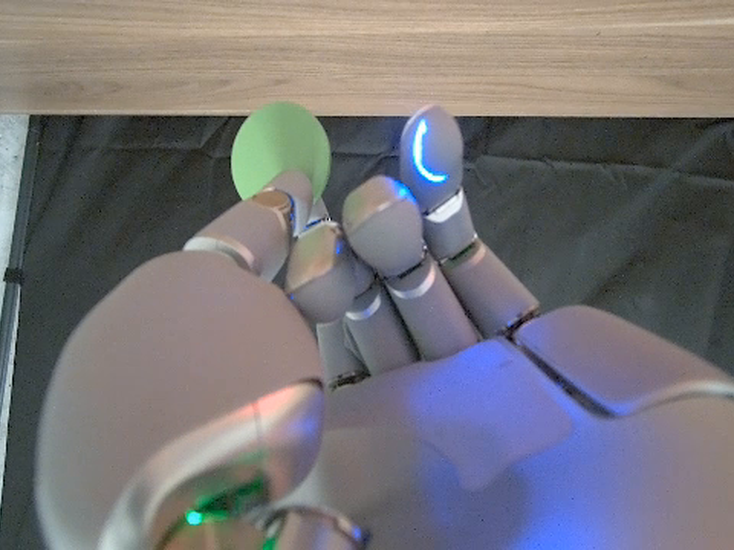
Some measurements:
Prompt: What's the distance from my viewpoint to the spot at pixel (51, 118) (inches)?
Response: Close to 23.9 inches.

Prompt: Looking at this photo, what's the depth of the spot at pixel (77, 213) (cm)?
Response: The depth is 59.7 centimeters.

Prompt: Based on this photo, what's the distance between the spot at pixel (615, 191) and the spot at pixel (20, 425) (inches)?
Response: 42.1 inches or so.

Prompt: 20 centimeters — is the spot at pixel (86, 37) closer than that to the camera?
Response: Nope

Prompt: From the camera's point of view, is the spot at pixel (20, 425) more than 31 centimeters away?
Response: Yep

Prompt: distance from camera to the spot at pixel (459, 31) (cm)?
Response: Close to 35.1 centimeters.

